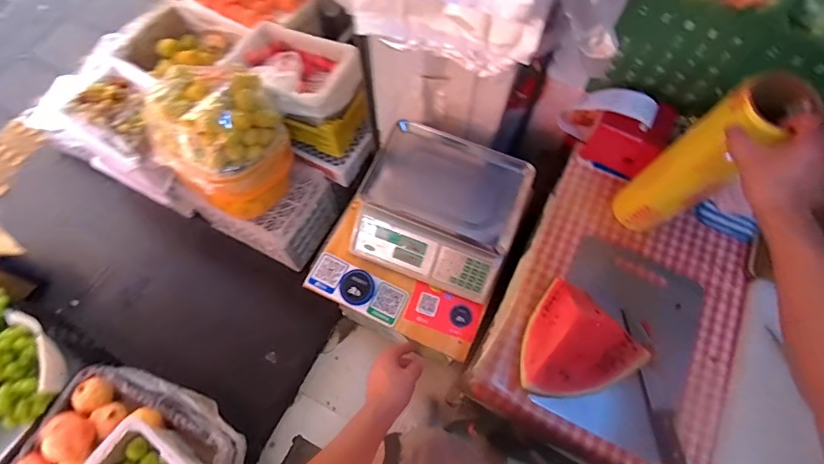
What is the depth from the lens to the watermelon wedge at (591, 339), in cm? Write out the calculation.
Opposite edges: (551, 282), (644, 365)
Physical span across the view ≈ 19.6 cm
Span in the image = sqrt((644 - 551)^2 + (365 - 282)^2) = 125 px
Focal length ≈ 420 px
Depth = focal length * physical span / span in the image = 420 * 19.6 / 125 = 65.9 cm
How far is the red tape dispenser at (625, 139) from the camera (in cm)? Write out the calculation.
Opposite edges: (572, 108), (662, 151)
Physical span across the view ≈ 20.0 cm
Span in the image = sqrt((662 - 572)^2 + (151 - 108)^2) = 100 px
Depth = focal length * physical span / span in the image = 420 * 20.0 / 100 = 84.0 cm
